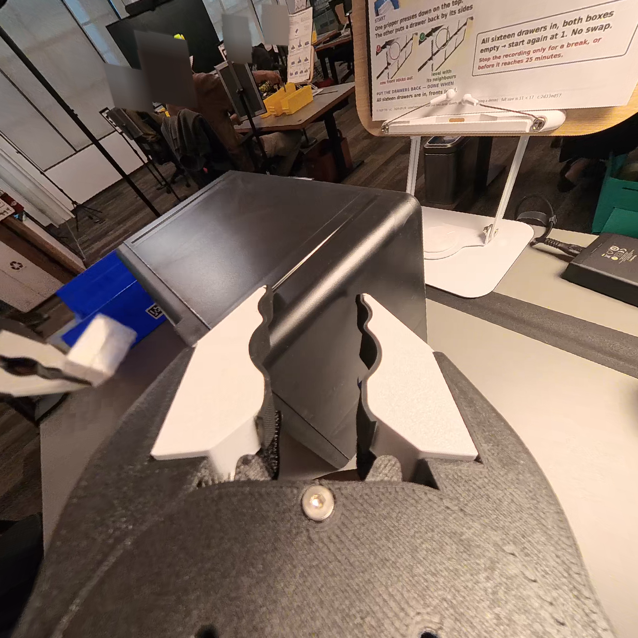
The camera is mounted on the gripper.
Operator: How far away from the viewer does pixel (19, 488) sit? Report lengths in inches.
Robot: 61.4 in
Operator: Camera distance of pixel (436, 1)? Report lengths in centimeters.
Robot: 28.4 cm
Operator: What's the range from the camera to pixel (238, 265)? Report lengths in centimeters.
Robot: 18.2 cm
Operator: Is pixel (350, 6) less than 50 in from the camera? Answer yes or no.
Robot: No
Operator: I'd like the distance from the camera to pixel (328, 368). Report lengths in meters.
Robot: 0.171 m
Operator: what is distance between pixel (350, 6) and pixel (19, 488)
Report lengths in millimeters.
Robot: 5236 mm
